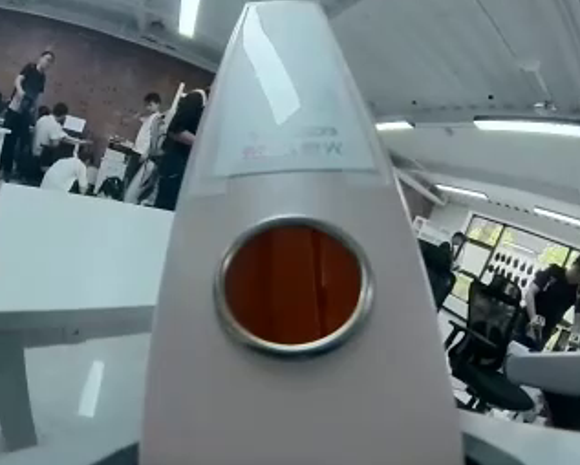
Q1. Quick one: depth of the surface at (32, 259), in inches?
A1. 12.1 inches

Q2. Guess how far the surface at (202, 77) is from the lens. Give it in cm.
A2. 454.9 centimeters

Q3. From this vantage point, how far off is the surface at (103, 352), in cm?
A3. 30.5 centimeters

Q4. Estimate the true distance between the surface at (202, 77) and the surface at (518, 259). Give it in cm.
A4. 754.9 centimeters

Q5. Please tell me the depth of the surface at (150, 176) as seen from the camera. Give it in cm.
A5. 195.8 centimeters

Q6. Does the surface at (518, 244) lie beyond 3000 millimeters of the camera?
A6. yep

